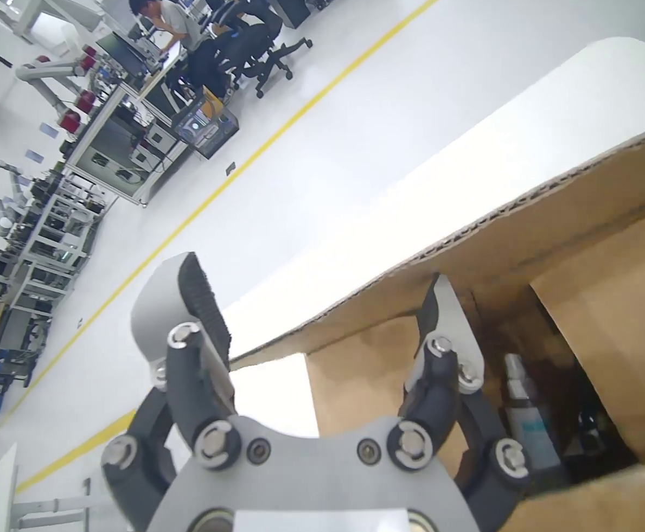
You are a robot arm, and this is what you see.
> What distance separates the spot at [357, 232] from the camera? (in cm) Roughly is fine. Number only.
47
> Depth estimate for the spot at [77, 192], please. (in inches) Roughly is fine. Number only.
166
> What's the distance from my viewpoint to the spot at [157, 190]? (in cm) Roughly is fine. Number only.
304
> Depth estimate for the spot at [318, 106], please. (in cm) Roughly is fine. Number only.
185
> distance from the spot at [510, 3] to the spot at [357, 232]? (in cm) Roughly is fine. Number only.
186
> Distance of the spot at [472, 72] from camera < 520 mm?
Nope.
